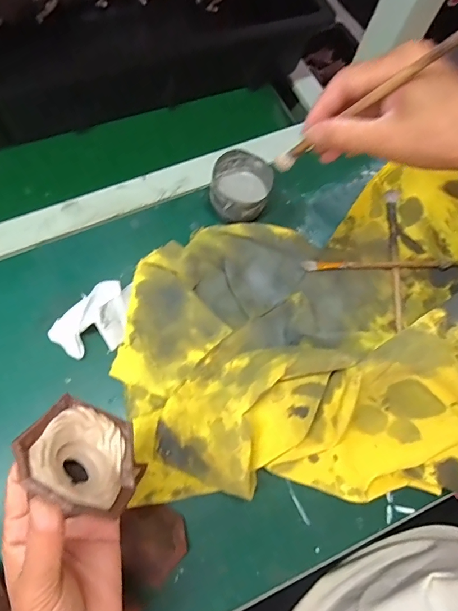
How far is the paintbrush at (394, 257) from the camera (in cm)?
45.6
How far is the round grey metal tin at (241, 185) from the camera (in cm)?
45.4
